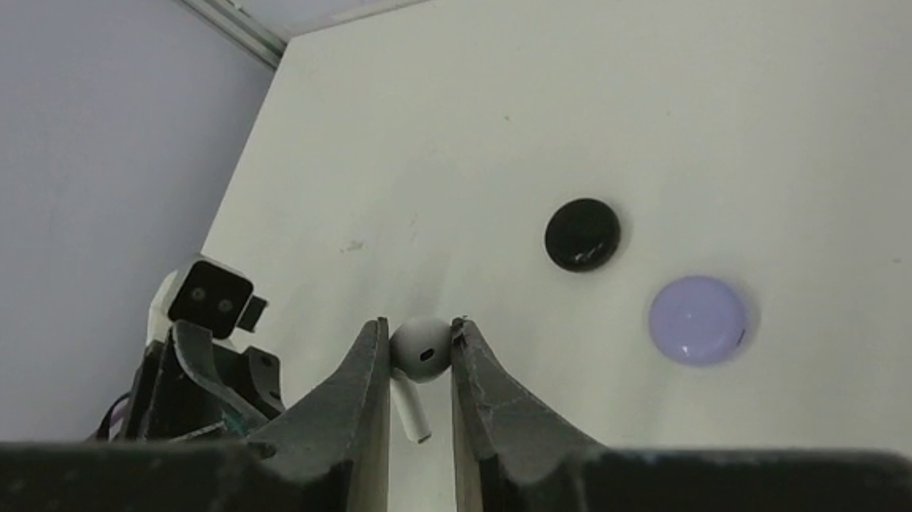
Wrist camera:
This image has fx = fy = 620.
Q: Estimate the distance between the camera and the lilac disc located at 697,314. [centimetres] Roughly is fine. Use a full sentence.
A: The lilac disc located at 697,314 has a depth from the camera of 32 centimeters.
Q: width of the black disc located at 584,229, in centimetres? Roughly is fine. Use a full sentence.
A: The width across the black disc located at 584,229 works out to 5 centimeters.
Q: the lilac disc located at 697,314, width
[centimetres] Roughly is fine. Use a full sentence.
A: To fit around the lilac disc located at 697,314, the fingers should spread 5 centimeters.
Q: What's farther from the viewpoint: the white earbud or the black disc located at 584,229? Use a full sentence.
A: Depth comparison of the white earbud and the black disc located at 584,229: the farther is the black disc.
